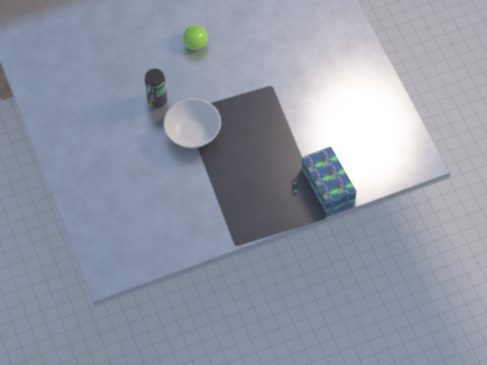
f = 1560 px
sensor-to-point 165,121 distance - 16 feet
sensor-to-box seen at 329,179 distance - 15 feet
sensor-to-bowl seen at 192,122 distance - 16 feet
